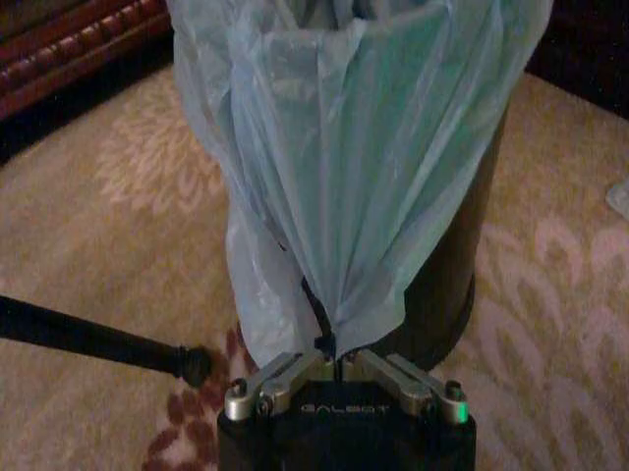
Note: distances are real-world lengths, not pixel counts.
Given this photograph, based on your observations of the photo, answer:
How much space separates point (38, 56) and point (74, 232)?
0.280 m

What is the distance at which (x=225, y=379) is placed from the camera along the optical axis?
1.159ft

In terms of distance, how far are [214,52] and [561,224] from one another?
1.302 feet

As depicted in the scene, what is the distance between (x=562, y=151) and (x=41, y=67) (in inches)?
34.79

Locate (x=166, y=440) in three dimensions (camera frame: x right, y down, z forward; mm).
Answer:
(-159, 157, 331)

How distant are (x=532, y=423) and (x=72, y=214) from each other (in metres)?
0.692

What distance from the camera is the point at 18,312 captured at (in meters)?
0.231

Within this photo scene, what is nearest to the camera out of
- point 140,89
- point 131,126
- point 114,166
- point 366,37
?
point 366,37

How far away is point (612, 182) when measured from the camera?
0.386 meters

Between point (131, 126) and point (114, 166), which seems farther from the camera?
point (131, 126)

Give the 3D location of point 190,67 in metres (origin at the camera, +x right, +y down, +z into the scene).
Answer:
(-0.072, -0.073, 0.179)

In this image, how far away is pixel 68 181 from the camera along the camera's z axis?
0.604 m

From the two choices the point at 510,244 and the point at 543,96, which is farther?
the point at 543,96

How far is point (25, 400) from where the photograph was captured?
15.09 inches

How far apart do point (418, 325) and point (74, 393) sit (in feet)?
1.306

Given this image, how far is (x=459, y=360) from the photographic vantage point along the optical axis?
312 mm

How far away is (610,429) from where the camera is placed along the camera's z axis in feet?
0.861

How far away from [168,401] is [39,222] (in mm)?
413

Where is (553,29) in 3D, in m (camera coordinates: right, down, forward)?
(0.351, -0.236, 0.476)

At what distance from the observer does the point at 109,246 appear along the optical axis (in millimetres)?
501

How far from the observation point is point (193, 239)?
0.476 metres

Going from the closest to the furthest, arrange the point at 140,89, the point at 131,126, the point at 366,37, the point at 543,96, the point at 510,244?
the point at 366,37 < the point at 510,244 < the point at 543,96 < the point at 131,126 < the point at 140,89
